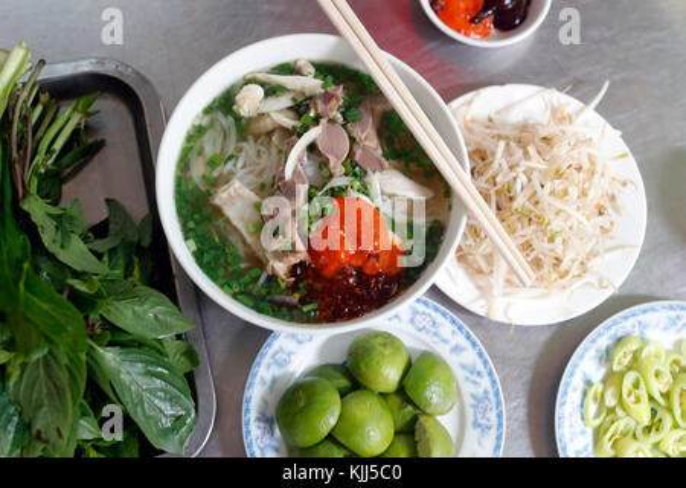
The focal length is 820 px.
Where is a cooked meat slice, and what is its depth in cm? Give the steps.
Location: (247, 221)
Endpoints: (221, 188), (290, 267)
Apparent span = sqrt((290 - 221)**2 + (267 - 188)**2) = 105 px
Physical span ~ 6.7 cm
Depth = focal length * physical span / apparent span = 820 * 6.7 / 105 = 52.3 cm
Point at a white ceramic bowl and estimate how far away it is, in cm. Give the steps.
Location: (266, 61)
Endpoints: (180, 101), (455, 247)
Apparent span = sqrt((455 - 180)**2 + (247 - 101)**2) = 311 px
Physical span ~ 19.8 cm
Depth = focal length * physical span / apparent span = 820 * 19.8 / 311 = 52.2 cm
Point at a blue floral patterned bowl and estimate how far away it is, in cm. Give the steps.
Location: (416, 336)
Endpoints: (249, 382), (496, 375)
Apparent span = sqrt((496 - 249)**2 + (382 - 375)**2) = 247 px
Physical span ~ 17.1 cm
Depth = focal length * physical span / apparent span = 820 * 17.1 / 247 = 56.8 cm
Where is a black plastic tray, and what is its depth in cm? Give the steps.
Location: (133, 186)
Endpoints: (90, 61), (212, 427)
Apparent span = sqrt((212 - 90)**2 + (427 - 61)**2) = 386 px
Physical span ~ 27.6 cm
Depth = focal length * physical span / apparent span = 820 * 27.6 / 386 = 58.6 cm
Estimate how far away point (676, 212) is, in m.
0.632
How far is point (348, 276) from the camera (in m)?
0.519
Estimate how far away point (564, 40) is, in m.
0.648
